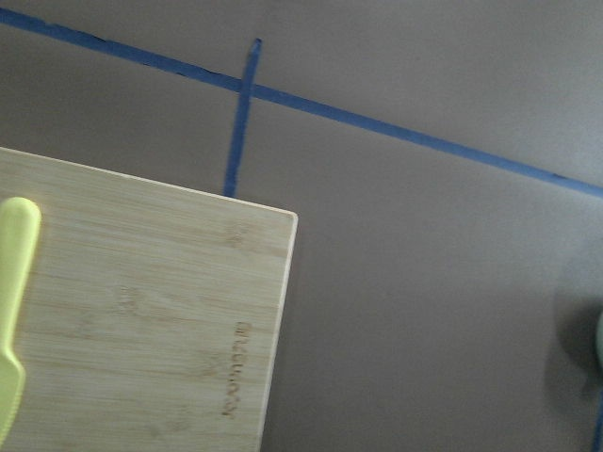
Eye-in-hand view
How far is point <166, 244> from point <214, 143>, in metres? No need to be exact. -> 0.08 meters
Report the depth difference of point <509, 157> with respect to point <214, 143>. Measure in metres. No need to be exact. -> 0.07 meters
Where along the depth axis is point <340, 239>, counting from the camera, in metres? No need to be exact. -> 0.35 meters
